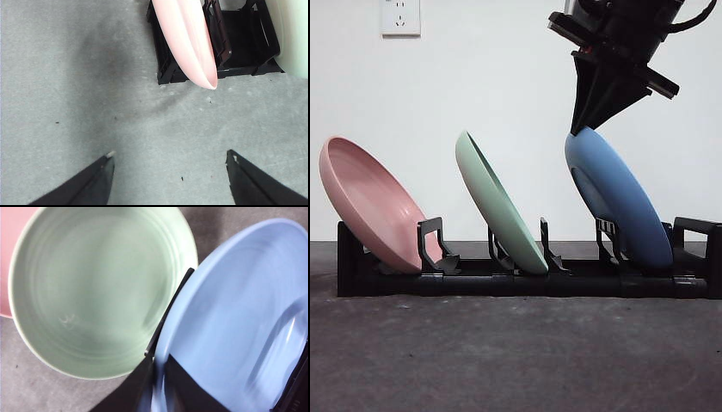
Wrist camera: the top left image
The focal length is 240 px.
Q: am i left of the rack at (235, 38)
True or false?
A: true
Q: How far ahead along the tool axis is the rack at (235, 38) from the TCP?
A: roughly 31 cm
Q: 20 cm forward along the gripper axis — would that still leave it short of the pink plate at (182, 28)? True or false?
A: false
